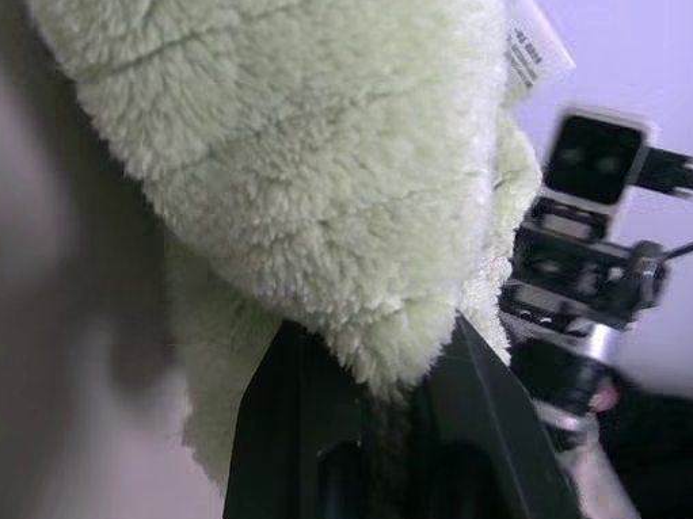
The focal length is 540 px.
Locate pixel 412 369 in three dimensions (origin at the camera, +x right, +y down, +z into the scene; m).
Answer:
(0.008, 0.013, 0.065)

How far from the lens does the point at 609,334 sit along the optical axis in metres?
0.270

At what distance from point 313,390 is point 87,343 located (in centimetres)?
4.6

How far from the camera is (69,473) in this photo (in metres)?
0.086

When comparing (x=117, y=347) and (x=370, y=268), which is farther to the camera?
(x=117, y=347)

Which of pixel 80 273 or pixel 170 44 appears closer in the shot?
pixel 170 44

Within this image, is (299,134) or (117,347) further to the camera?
(117,347)

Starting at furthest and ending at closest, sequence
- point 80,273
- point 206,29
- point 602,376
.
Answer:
point 602,376 > point 80,273 > point 206,29

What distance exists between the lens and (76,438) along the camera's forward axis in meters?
0.087

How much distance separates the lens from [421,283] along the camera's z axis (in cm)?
6.5

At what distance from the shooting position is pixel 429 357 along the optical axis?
0.214 ft

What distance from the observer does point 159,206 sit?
0.068m

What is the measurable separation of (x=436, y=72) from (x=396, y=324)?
3.0cm

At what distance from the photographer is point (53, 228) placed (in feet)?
0.243

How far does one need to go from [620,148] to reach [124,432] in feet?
0.872

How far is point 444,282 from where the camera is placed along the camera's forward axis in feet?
0.219

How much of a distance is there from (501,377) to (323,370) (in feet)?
0.073

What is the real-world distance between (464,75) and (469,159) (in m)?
0.010

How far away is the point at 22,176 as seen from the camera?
0.224ft

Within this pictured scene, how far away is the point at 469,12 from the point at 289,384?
0.050m

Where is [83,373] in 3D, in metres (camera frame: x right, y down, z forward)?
(-0.044, 0.019, 0.087)

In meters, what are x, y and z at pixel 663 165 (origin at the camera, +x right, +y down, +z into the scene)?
(0.160, -0.047, 0.274)

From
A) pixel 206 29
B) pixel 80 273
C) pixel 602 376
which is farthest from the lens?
pixel 602 376
